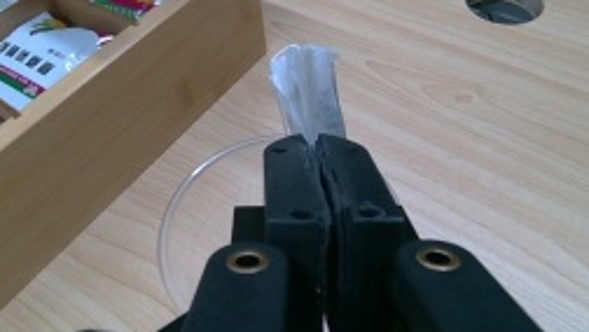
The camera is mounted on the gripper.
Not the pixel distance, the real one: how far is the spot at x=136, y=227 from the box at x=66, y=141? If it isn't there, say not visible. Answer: About 0.059m
